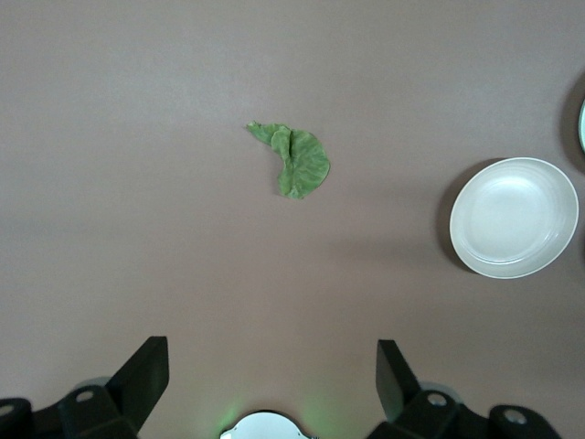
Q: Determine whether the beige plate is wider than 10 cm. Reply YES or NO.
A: YES
